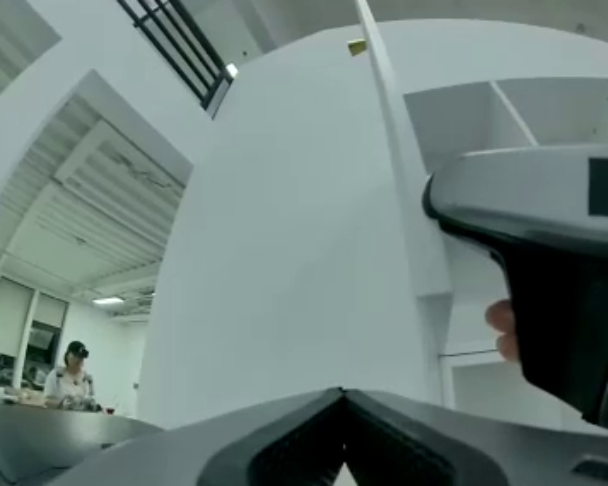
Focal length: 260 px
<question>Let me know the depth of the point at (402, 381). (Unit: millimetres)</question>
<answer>523 mm</answer>
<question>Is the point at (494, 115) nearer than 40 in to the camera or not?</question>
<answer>yes</answer>
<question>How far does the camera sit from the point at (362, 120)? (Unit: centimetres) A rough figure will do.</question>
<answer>101 cm</answer>
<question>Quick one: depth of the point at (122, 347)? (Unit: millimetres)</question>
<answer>5166 mm</answer>
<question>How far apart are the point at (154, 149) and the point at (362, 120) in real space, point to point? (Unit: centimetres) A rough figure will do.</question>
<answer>119 cm</answer>
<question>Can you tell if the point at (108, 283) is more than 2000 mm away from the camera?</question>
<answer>yes</answer>
